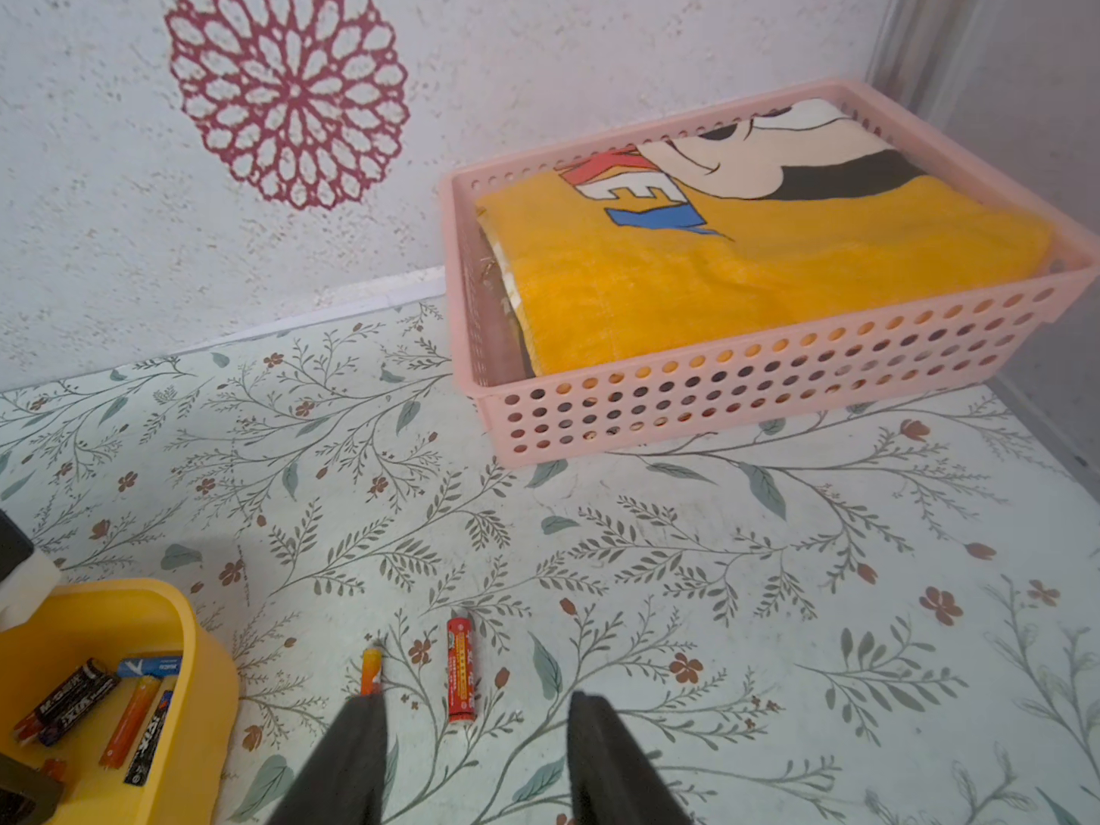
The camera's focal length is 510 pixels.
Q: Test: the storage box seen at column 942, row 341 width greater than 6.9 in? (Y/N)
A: Y
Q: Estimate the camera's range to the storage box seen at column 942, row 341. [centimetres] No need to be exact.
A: 28
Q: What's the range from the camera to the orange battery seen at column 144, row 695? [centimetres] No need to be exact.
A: 29
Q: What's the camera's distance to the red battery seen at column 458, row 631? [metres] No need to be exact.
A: 0.27
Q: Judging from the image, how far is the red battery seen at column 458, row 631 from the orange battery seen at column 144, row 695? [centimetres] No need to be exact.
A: 18
